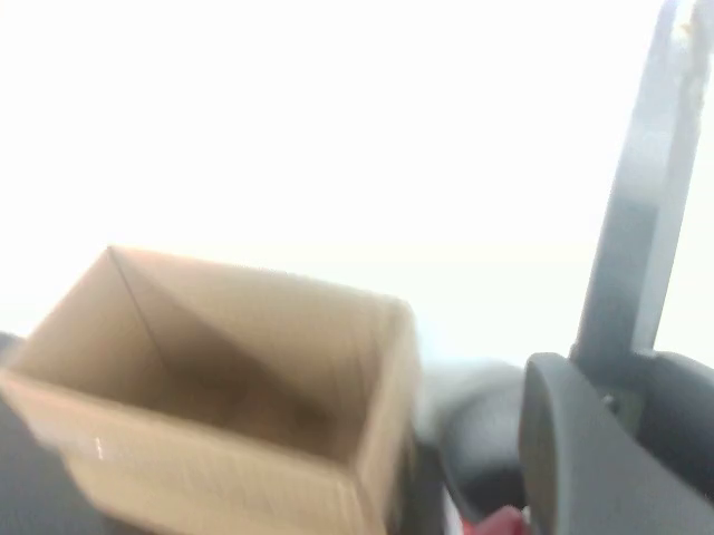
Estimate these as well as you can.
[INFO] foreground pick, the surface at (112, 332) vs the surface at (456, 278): the surface at (456, 278)
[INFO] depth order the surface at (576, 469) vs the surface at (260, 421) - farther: the surface at (260, 421)
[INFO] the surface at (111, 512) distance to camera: 43.2cm
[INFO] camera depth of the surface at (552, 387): 10.5cm
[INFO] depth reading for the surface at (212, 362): 50.9cm
